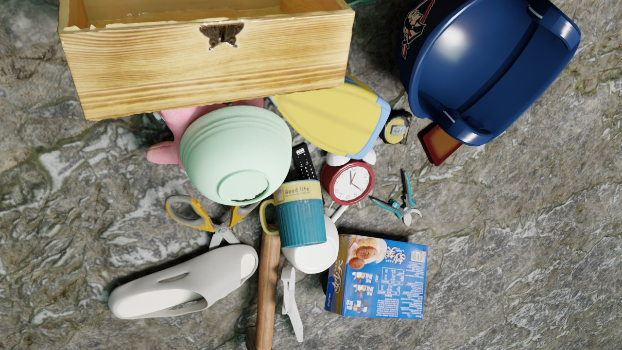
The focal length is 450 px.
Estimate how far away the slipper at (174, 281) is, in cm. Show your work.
Edges: (113, 315), (258, 259)
Actual span across the view ≈ 27.2 cm
Span in the image = √((258 − 113)² + (315 − 259)²) = 155 px
Distance from the camera = focal length × actual span / span in the image = 450 × 27.2 / 155 = 79.0 cm
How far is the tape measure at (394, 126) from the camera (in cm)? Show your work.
Edges: (400, 109), (392, 144)
Actual span across the view ≈ 6.6 cm
Span in the image = √((400 − 392)² + (144 − 109)²) = 36 px
Distance from the camera = focal length × actual span / span in the image = 450 × 6.6 / 36 = 82.5 cm
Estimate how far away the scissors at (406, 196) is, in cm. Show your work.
Edges: (401, 168), (409, 226)
Actual span across the view ≈ 11.9 cm
Span in the image = √((409 − 401)² + (226 − 168)²) = 59 px
Distance from the camera = focal length × actual span / span in the image = 450 × 11.9 / 59 = 90.8 cm
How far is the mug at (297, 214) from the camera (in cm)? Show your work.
Edges: (294, 180), (294, 247)
Actual span across the view ≈ 11.5 cm
Span in the image = 247 − 180 = 67 px
Distance from the camera = focal length × actual span / span in the image = 450 × 11.5 / 67 = 77.2 cm
